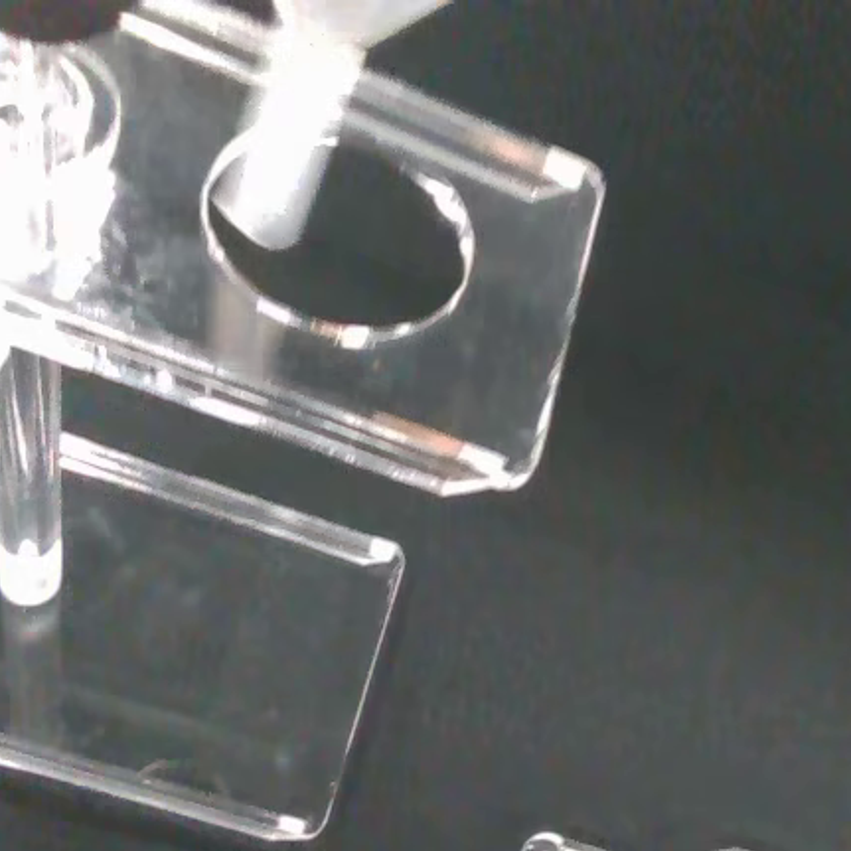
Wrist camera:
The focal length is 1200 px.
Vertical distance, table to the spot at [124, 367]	0.18m.
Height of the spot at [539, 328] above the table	0.19m.
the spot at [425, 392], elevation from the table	0.19m.
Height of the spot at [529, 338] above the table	0.19m.
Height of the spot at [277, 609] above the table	0.00m.
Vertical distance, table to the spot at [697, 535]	0.00m.
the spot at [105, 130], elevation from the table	0.19m.
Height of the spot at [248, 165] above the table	0.18m.
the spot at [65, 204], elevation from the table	0.19m.
